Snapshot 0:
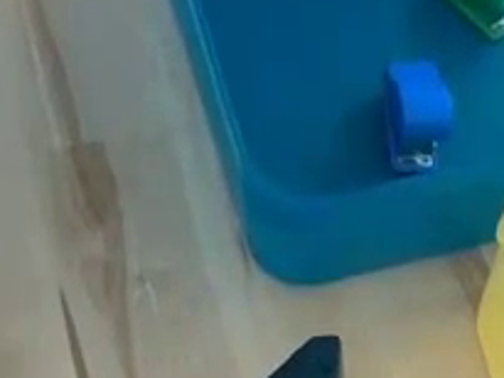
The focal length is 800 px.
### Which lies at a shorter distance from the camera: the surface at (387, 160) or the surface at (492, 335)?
The surface at (492, 335) is in front.

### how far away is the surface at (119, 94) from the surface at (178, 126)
2.4 cm or so.

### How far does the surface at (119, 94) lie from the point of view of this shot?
Depth: 28.7 cm.

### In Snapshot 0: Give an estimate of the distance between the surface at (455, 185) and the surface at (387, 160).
It's about 7.1 cm.

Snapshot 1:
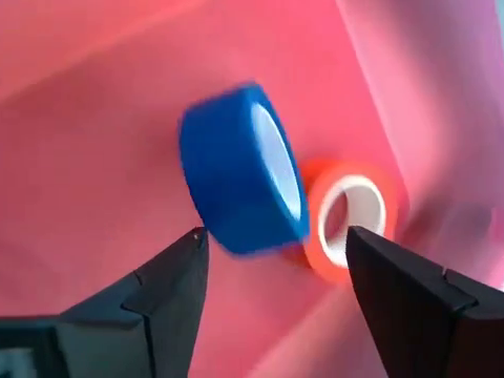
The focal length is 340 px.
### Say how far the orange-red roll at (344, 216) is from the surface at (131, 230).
11.3 cm or so.

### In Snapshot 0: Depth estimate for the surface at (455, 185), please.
Somewhere near 20.7 cm.

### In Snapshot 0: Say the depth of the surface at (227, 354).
Roughly 23.8 cm from the viewpoint.

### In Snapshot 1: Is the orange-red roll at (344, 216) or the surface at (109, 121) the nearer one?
The surface at (109, 121) is nearer the lens.

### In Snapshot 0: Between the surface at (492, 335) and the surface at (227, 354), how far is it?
About 7.8 cm apart.

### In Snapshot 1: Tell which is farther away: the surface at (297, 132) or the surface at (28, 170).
The surface at (297, 132), it's more distant.

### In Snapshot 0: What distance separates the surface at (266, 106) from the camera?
The depth is 28.8 cm.

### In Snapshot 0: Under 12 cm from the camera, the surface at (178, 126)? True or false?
False.

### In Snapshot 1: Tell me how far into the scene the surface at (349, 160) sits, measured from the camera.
Roughly 19.2 cm.

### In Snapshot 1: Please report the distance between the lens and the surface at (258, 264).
The camera is 17.2 cm from the surface at (258, 264).

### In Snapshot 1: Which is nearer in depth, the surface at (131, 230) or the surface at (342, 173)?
The surface at (131, 230) sits closer.

